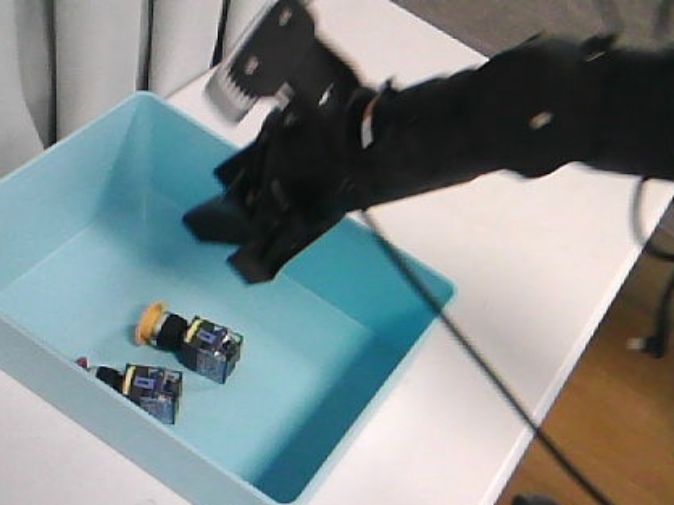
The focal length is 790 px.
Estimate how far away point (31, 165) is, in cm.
57.1
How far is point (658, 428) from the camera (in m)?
1.772
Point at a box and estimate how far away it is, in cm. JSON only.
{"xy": [44, 267], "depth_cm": 64.6}
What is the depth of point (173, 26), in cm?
74.4
